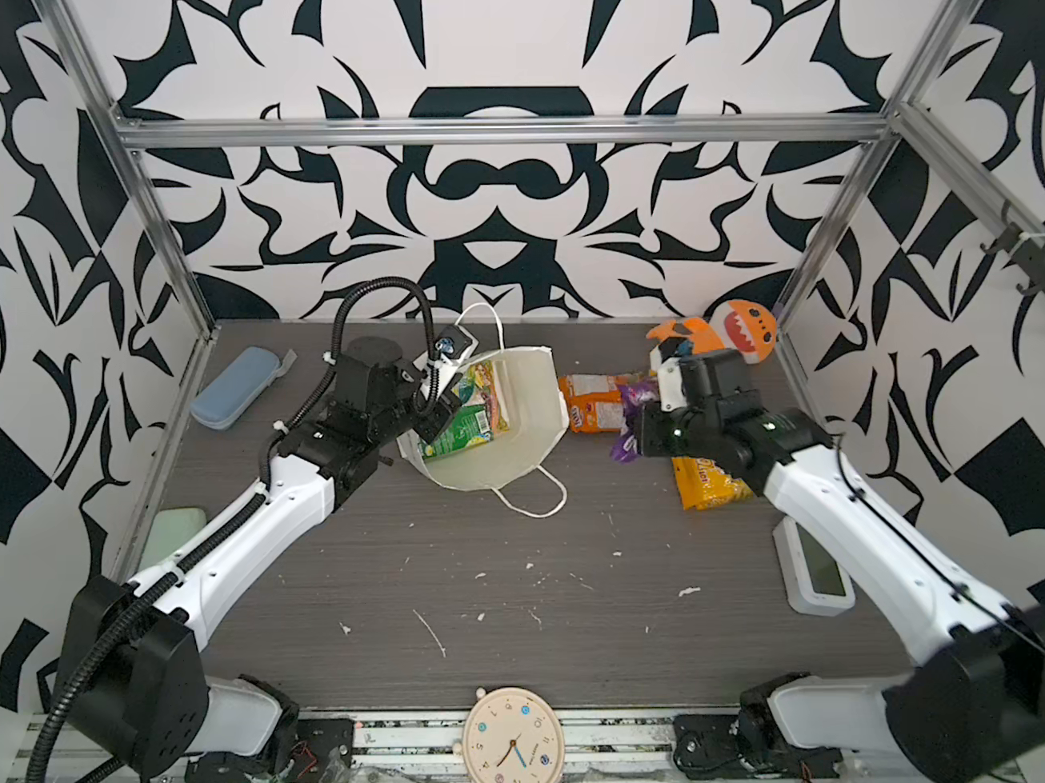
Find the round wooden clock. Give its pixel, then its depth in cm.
(505, 728), 74.9 cm
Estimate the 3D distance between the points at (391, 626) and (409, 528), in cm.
15.3
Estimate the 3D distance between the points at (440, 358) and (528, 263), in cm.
56.4
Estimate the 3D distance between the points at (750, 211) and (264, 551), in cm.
99.7
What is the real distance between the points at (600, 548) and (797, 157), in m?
0.724
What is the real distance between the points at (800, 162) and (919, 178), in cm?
17.9
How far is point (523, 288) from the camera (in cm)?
123.3
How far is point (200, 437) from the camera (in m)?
1.057
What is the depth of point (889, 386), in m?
0.958
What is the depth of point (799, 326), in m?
1.238
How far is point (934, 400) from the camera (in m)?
0.867
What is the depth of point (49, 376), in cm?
82.8
